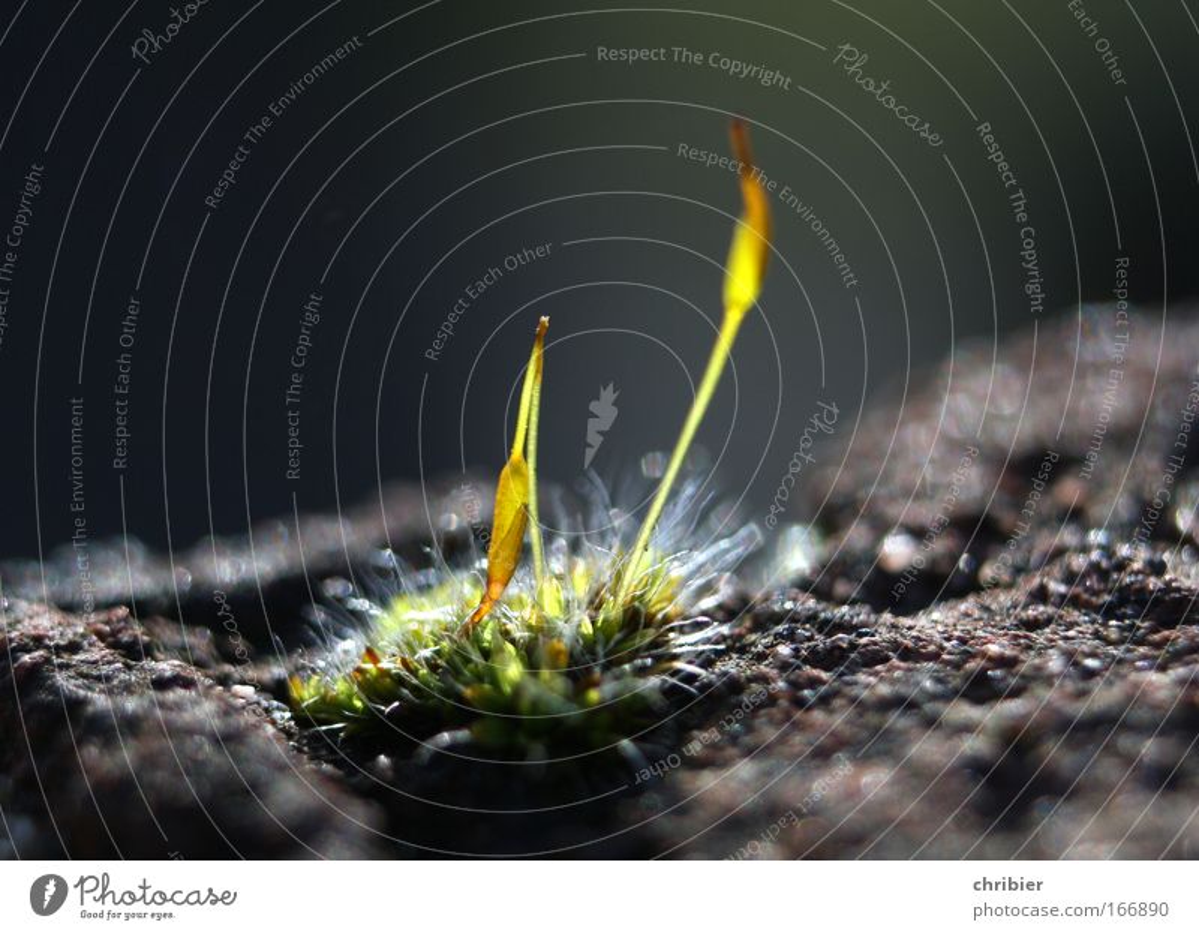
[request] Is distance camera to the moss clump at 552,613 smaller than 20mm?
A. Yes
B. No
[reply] B.
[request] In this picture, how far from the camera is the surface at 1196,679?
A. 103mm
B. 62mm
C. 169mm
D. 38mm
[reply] D.
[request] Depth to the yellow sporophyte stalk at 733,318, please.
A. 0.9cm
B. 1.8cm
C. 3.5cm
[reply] C.
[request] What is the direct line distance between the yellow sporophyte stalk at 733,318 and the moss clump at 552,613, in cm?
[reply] 0.9cm
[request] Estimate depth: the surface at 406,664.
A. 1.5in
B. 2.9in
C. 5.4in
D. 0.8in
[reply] A.
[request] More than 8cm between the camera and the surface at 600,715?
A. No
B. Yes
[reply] A.
